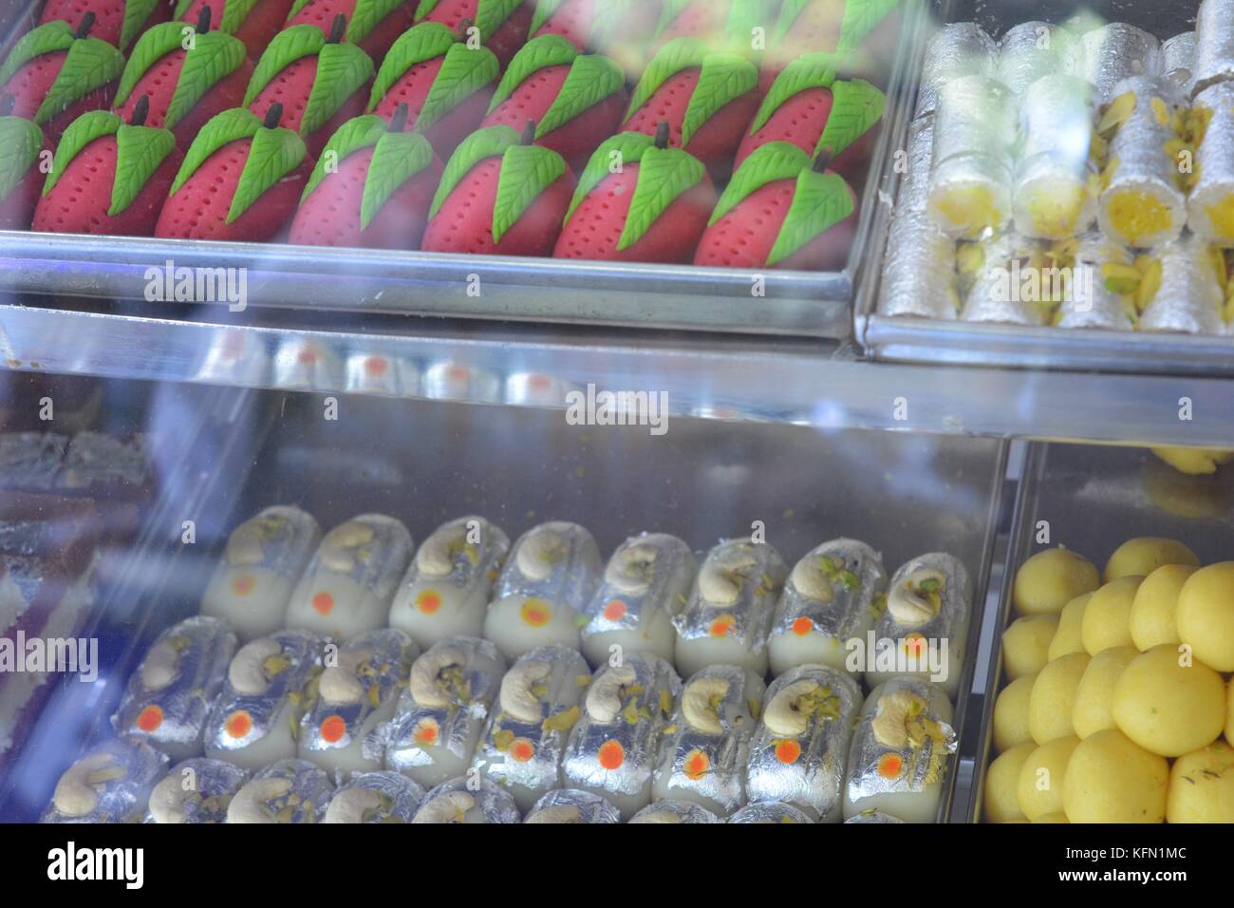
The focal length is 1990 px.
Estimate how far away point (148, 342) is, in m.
0.655
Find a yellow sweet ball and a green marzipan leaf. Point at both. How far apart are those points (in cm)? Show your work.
Yellow sweet ball: pixel (1168, 702), depth ~ 63.8 cm
Green marzipan leaf: pixel (658, 189), depth ~ 64.9 cm
Gap in the image plane ~ 23.3 cm
Depth gap = 64.9 - 63.8 = 1.1 cm
Total distance = sqrt(gap in the image plane**2 + depth gap**2) = sqrt(23.3**2 + 1.1**2) = 23.3 cm
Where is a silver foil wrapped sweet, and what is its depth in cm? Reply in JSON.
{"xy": [533, 722], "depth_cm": 73.4}
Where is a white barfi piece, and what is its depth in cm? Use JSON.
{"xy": [731, 608], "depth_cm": 75.9}
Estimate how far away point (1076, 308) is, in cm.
59.2
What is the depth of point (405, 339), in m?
0.632
